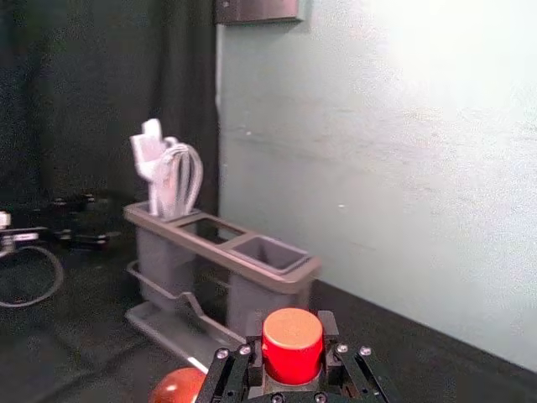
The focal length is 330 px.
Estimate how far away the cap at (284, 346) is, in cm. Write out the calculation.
Real size: about 2.4 cm
Opposite edges: (263, 346), (322, 346)
Size in the image = 322 - 263 = 59 px
Depth = focal length * real size / size in the image = 330 * 2.4 / 59 = 13.4 cm
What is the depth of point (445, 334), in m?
0.445
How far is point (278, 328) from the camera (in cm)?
13.5
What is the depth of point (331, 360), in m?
0.129
